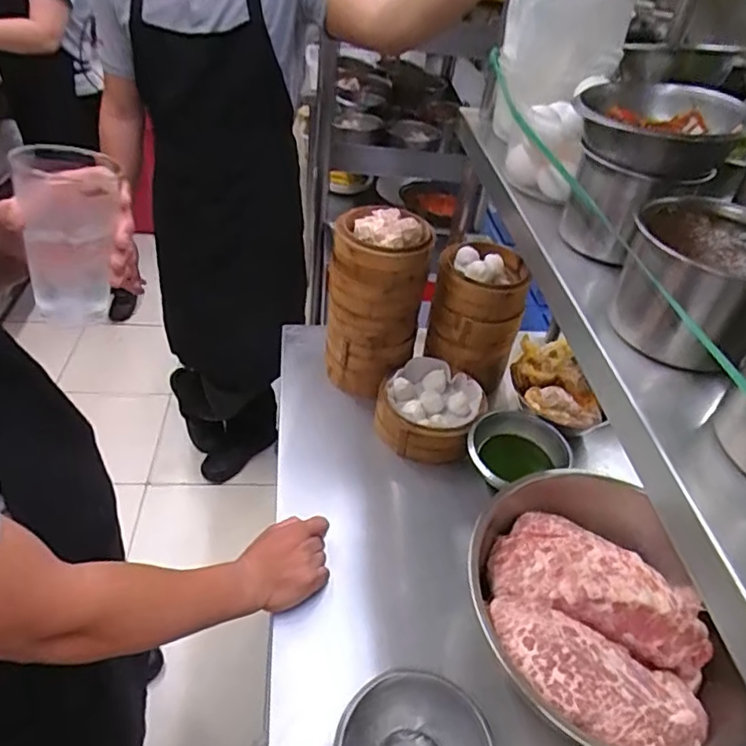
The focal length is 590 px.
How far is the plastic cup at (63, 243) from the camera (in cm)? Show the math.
Edge pixels: (66, 146), (66, 319)
Actual span ~ 15.9 cm
Span in the image = 319 - 146 = 173 px
Distance from the camera = focal length * actual span / span in the image = 590 * 15.9 / 173 = 54.2 cm
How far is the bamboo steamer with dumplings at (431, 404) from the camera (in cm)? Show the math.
Edge pixels: (374, 410), (486, 410)
Actual span ~ 17.7 cm
Span in the image = 486 - 374 = 112 px
Distance from the camera = focal length * actual span / span in the image = 590 * 17.7 / 112 = 93.2 cm
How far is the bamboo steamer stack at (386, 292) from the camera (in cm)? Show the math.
Edge pixels: (388, 207), (359, 397)
Actual span ~ 30.4 cm
Span in the image = sqrt((388 - 359)**2 + (397 - 207)**2) = 192 px
Distance from the camera = focal length * actual span / span in the image = 590 * 30.4 / 192 = 93.4 cm
